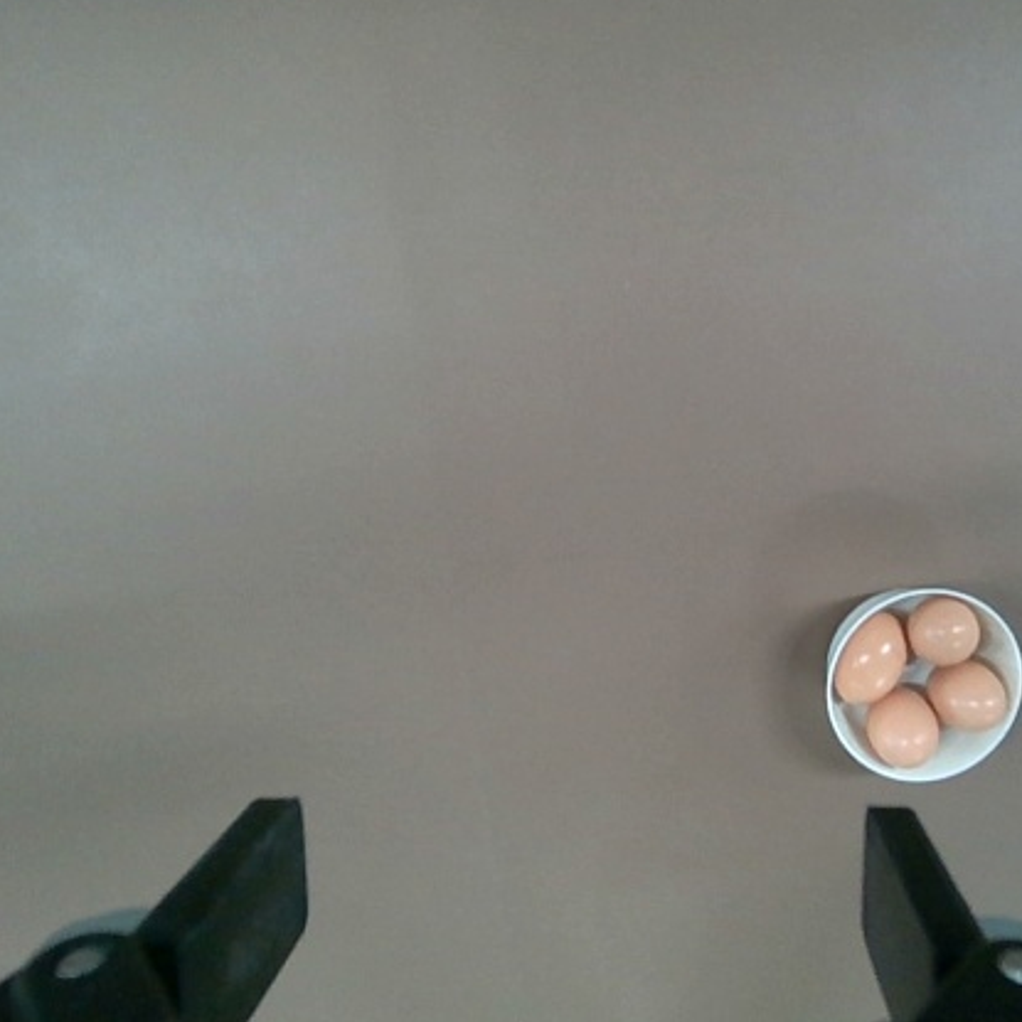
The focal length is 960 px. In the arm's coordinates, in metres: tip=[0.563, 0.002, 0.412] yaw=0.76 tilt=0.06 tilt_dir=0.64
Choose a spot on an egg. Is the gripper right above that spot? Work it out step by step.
Egg: pixel (873, 661)
Going straight down, the gripper lands at: (590, 494)
Error right in the image ~ 0.162 m
Error up in the image ~ -0.097 m
Image right, in the arm's axes = (cos(yaw), sin(yaw)) = (cos(0.76), sin(0.76)) = (0.725, 0.689)
Image up, in the arm's axes = (-sin(yaw), cos(yaw)) = (-0.689, 0.725)
Move = error right * image right + error up * image up = 0.162 * (0.725, 0.689) + (-0.097) * (-0.689, 0.725) = (0.184, 0.041) m
New position = tip + move = (0.563, 0.002) + (0.184, 0.041) = (0.747, 0.043) m
Length of the move = sqrt(0.184**2 + 0.041**2) = 0.189 m
Lined up (within 0.02 m)? 0.189 >= 0.02, so no
